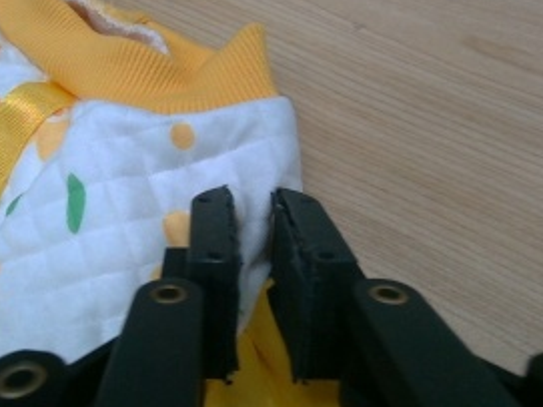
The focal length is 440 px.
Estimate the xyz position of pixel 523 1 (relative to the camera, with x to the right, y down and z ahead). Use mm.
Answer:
(89, -72, 166)

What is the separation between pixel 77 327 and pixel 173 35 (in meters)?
0.11

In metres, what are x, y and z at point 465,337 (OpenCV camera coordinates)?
(0.044, 0.031, 0.108)

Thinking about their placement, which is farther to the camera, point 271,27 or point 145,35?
point 271,27

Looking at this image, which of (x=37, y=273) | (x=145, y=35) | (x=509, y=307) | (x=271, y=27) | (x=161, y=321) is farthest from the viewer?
(x=271, y=27)

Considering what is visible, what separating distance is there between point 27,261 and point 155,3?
126 mm

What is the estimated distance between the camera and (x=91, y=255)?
0.09m

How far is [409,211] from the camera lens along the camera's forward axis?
12.4cm

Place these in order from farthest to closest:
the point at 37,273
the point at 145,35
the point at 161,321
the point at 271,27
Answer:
the point at 271,27, the point at 145,35, the point at 37,273, the point at 161,321

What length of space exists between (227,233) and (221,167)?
0.91 inches

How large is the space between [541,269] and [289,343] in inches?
2.82

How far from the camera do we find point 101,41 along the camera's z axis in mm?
121

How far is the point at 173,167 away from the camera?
0.10 metres

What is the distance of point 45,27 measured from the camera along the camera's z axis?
0.13 meters

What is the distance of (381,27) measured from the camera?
0.16 metres

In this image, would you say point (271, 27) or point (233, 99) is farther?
point (271, 27)

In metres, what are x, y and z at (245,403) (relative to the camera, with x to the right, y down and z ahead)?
(-0.005, 0.037, 0.082)

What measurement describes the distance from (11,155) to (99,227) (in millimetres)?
39

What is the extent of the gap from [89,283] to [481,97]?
0.419ft

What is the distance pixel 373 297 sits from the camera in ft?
0.23

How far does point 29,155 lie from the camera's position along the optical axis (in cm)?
10.2

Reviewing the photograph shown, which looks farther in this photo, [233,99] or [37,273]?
[233,99]

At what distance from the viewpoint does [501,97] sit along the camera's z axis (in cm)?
14.4
